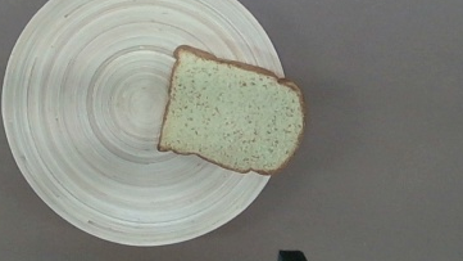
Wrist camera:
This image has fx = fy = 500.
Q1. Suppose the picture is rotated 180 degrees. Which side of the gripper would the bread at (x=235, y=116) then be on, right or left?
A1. Left

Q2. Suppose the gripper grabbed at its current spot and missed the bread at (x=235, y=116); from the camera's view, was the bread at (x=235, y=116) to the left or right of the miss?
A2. Right

